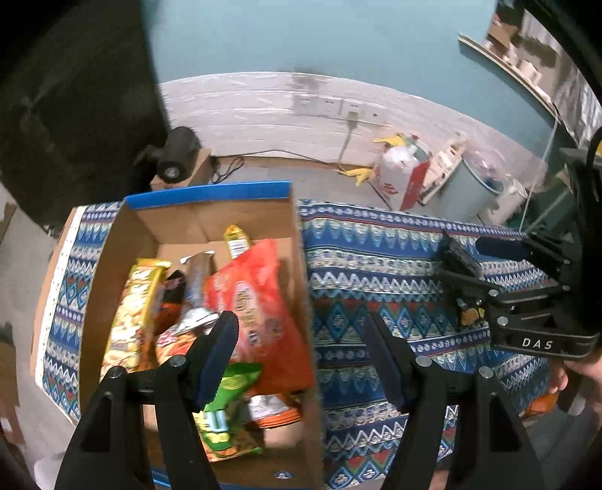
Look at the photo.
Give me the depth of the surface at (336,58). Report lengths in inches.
21 inches

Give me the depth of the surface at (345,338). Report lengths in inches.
10 inches

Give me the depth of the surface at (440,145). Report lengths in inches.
29 inches

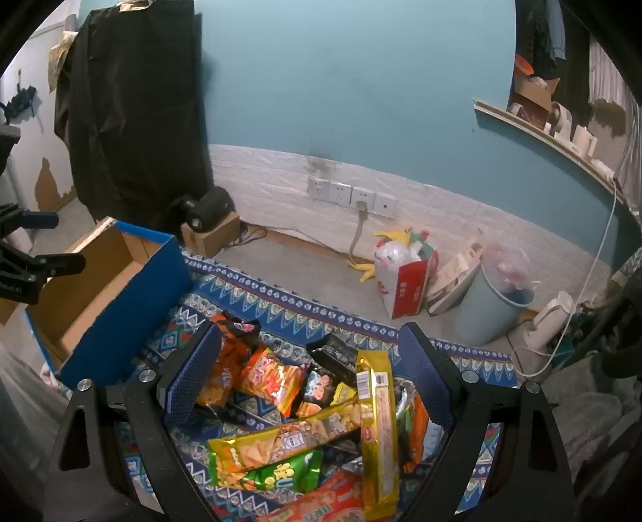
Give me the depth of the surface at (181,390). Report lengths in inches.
3 inches

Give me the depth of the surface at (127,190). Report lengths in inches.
26 inches

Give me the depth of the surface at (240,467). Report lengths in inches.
7 inches

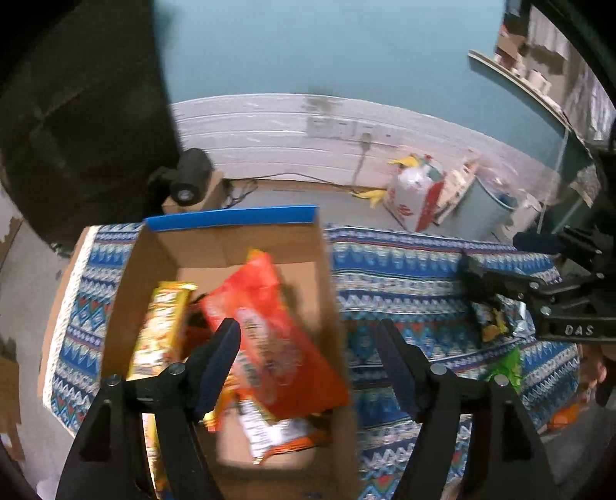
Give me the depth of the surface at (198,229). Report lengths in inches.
11 inches

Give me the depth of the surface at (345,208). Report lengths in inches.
36 inches

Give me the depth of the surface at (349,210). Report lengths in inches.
35 inches

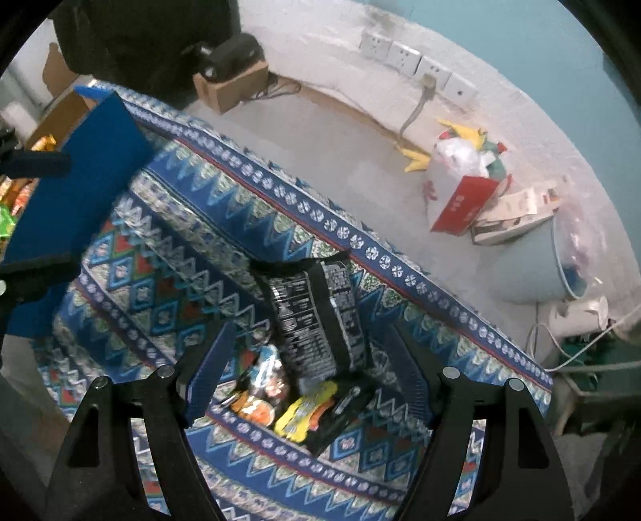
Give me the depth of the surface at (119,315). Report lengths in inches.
7 inches

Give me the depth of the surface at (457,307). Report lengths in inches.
8 inches

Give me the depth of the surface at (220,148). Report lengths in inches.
9 inches

